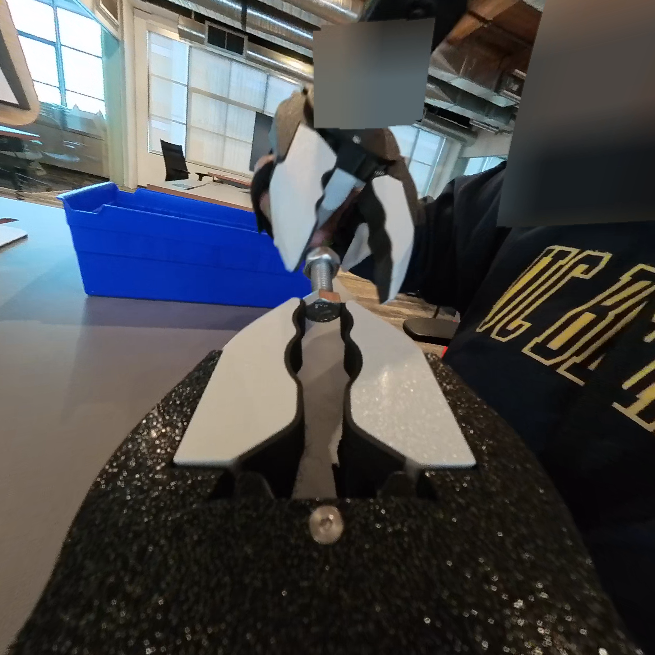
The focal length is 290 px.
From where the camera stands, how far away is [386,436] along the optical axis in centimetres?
6.9

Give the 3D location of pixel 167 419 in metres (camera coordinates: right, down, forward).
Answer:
(-0.040, 0.023, 0.072)

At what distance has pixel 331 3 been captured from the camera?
3263 mm

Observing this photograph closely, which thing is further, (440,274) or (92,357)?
(440,274)

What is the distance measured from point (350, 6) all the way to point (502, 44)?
2.042 meters

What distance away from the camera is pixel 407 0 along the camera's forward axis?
0.145 m

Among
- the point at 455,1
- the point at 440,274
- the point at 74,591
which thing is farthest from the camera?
the point at 440,274

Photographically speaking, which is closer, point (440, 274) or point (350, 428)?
point (350, 428)

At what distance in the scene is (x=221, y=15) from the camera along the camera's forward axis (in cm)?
382.2

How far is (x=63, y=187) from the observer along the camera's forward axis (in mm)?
4008

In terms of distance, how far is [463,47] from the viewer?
12.474 feet

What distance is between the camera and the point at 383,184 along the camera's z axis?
18.1cm

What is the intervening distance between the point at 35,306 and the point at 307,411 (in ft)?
0.946

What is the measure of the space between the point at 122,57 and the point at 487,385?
6857mm

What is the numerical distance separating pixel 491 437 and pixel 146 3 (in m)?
7.138

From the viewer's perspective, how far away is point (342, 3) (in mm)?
3291

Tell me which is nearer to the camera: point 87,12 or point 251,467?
point 251,467

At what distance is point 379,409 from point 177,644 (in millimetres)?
54

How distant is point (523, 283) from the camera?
240 mm

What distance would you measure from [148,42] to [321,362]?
23.485ft

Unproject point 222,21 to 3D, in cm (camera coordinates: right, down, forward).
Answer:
(-150.5, -436.3, 405.3)

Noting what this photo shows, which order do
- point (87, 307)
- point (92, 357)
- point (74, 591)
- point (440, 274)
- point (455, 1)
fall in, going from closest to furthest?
1. point (74, 591)
2. point (455, 1)
3. point (92, 357)
4. point (87, 307)
5. point (440, 274)

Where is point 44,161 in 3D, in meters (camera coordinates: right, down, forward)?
(-4.293, -2.508, 4.280)
